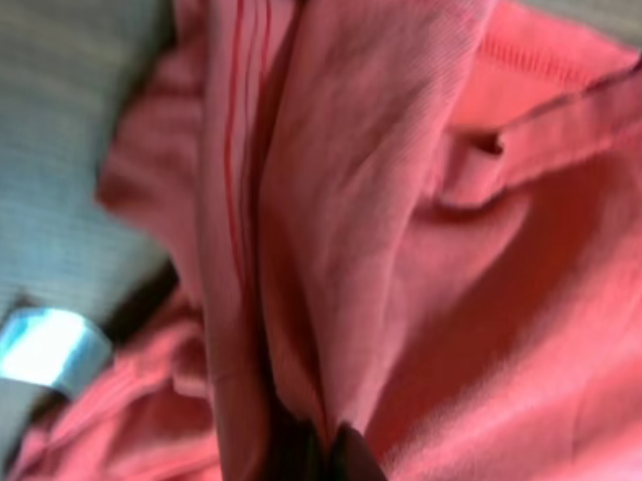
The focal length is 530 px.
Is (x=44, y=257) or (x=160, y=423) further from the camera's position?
(x=160, y=423)

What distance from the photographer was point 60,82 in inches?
5.49

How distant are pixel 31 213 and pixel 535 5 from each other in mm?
163

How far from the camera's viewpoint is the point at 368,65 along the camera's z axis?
0.459 ft

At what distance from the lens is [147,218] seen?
16.0 cm

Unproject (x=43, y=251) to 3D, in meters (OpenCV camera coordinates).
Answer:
(-0.086, 0.003, 0.164)

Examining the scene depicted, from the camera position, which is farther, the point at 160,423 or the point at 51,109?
the point at 160,423

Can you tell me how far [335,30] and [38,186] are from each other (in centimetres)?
9.4

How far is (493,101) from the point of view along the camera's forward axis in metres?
0.175

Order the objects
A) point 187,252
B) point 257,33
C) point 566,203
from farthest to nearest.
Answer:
point 566,203
point 187,252
point 257,33

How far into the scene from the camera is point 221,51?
0.439 feet

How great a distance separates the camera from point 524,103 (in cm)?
17.9

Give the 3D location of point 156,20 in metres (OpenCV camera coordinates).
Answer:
(-0.042, -0.056, 0.138)

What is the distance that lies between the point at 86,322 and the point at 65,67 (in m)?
0.087

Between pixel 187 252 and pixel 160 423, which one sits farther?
pixel 160 423

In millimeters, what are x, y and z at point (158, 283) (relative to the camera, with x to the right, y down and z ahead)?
(-56, 15, 181)

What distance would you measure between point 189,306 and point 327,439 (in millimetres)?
106

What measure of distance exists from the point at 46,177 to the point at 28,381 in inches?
3.27

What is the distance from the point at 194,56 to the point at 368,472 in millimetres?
112

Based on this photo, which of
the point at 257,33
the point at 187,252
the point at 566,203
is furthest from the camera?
the point at 566,203

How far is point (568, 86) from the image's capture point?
7.07 inches

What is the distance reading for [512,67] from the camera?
6.69 inches

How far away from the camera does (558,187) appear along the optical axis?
190 millimetres
